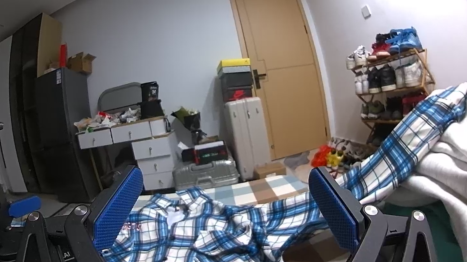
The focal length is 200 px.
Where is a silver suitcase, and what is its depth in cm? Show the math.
Pixel: (245, 114)
Edges: (241, 99), (254, 169)
Span in the image = √((254 − 241)² + (169 − 99)²) = 71 px
Actual span ≈ 56.2 cm
Distance = focal length × actual span ÷ span in the image = 200 × 56.2 ÷ 71 = 158.3 cm
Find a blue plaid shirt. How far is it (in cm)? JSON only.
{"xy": [223, 254], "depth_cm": 29.1}
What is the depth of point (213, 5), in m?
1.957
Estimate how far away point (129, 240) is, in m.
0.339
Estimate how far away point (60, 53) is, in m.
1.559
